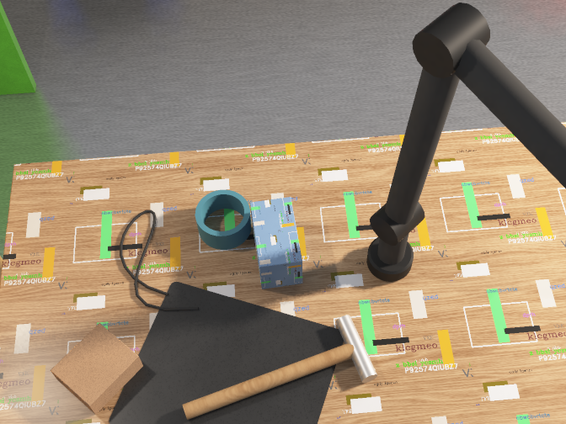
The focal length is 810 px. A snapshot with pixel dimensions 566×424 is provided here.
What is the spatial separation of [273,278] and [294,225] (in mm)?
96

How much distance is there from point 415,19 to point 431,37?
73.88 inches

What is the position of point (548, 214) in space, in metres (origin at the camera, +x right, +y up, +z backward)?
(0.480, -0.004, -1.446)

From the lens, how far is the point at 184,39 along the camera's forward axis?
8.706ft

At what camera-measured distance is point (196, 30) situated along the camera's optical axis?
2674mm

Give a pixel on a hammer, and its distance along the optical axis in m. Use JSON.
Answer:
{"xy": [291, 372], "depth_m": 1.275}

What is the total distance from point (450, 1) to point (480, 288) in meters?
1.609

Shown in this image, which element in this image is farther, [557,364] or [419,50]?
[557,364]

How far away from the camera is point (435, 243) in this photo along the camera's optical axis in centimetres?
142.1

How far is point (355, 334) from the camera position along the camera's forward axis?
4.286 ft

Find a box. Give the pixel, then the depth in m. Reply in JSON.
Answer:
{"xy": [97, 368], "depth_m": 1.268}

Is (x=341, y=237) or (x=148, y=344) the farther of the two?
(x=341, y=237)

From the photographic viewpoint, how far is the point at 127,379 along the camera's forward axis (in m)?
1.294

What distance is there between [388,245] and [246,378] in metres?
0.315

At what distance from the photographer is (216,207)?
145.9 centimetres

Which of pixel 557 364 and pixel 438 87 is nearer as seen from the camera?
pixel 438 87

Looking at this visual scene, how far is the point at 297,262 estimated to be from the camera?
1319mm

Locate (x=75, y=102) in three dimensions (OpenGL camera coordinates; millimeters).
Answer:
(-644, 341, -2525)

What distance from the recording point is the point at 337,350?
4.240 feet
